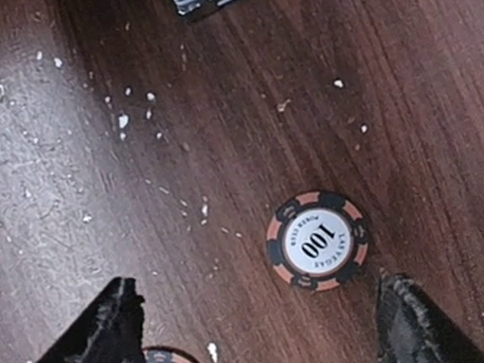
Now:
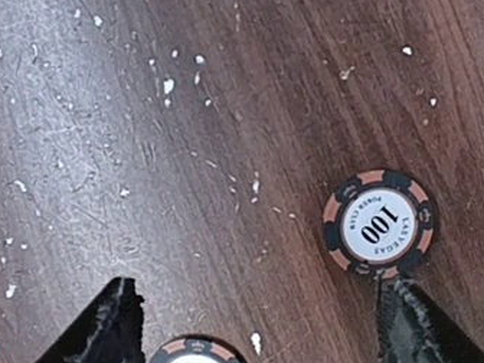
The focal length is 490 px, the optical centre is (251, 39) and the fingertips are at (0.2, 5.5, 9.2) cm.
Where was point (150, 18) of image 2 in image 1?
[105, 59]
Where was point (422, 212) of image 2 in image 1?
[357, 228]
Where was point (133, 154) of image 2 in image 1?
[93, 183]
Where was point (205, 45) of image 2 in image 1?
[155, 83]
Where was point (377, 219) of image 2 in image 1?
[315, 235]
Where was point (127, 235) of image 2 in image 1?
[91, 257]
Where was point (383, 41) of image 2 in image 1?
[317, 75]
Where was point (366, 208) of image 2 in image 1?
[305, 226]
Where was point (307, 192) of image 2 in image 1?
[251, 213]
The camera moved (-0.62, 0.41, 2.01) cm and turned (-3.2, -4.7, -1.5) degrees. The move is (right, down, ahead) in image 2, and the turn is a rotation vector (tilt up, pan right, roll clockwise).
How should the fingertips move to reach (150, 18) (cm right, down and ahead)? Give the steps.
Same point in image 1: (105, 59)
Lens distortion: too large to triangulate
Depth by eye ≈ 18.9 cm
Right of the camera = (x − centre x) × depth ÷ focal length = (150 − 251) × 18.9 ÷ 490 = -3.9 cm
Down from the camera = (y − centre y) × depth ÷ focal length = (18 − 39) × 18.9 ÷ 490 = -0.8 cm
Offset = (right, down, depth) − fingertips = (-3.9, -0.8, 18.9) − (0.2, 5.5, 9.2) = (-4.1, -6.3, 9.7) cm
Between the fingers? no
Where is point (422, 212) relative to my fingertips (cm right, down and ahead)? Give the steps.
Same point in image 1: (357, 228)
Lens distortion: too large to triangulate
Depth by eye ≈ 15.9 cm
Right of the camera ≈ 6.1 cm
Down from the camera ≈ 6.1 cm
Offset = (right, down, depth) − fingertips = (6.1, 6.1, 15.9) − (0.2, 5.5, 9.2) = (5.9, 0.6, 6.7) cm
Between the fingers? no
